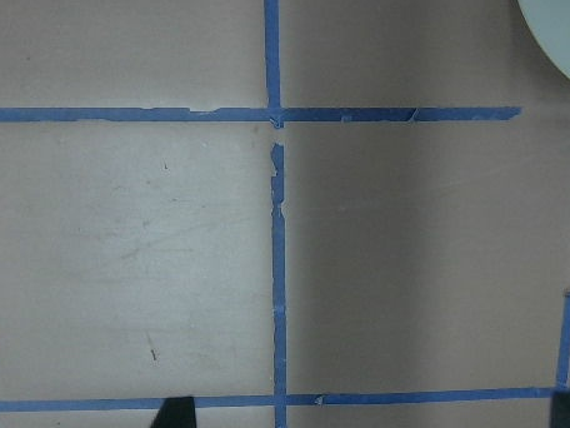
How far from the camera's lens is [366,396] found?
1.653ft

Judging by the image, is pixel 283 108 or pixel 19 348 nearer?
pixel 283 108

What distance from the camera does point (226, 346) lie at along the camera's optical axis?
1.610ft

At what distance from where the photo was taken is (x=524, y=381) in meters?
0.498

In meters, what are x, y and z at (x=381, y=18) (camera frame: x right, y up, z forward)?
(0.068, 0.139, 0.406)

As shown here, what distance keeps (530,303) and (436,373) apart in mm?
99

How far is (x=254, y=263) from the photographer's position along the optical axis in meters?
0.468

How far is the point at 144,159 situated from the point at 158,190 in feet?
0.084

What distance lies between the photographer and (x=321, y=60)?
0.417 m

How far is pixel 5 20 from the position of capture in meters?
0.414

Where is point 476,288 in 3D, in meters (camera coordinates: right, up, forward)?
(0.157, -0.061, 0.471)

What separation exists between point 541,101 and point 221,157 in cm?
24.3

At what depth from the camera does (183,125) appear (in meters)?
0.434

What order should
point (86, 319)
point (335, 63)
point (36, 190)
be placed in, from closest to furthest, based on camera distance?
1. point (335, 63)
2. point (36, 190)
3. point (86, 319)

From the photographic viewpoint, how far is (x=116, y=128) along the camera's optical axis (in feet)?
1.431

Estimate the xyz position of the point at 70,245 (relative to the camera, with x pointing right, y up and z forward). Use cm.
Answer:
(-16.5, -2.4, 46.6)

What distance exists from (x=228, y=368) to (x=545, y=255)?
27.8 centimetres

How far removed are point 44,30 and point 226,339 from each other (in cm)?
27.0

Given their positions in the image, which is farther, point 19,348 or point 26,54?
point 19,348

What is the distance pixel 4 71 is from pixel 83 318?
19.7cm

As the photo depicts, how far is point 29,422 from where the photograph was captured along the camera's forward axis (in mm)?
519

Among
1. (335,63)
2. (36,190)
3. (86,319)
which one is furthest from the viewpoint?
(86,319)

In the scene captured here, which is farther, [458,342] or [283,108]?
[458,342]
